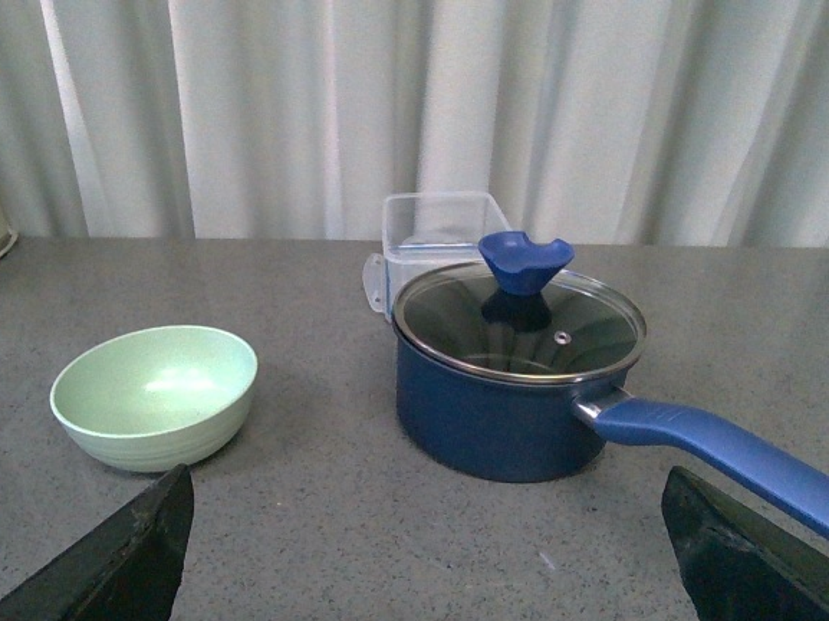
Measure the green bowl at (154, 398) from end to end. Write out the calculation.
Real size ~ 12.6 cm
Opposite edges: (51, 398), (250, 398)
Size in the image = 250 - 51 = 199 px
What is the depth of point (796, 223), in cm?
75.5
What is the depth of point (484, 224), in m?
0.716
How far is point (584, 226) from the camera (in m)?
0.754
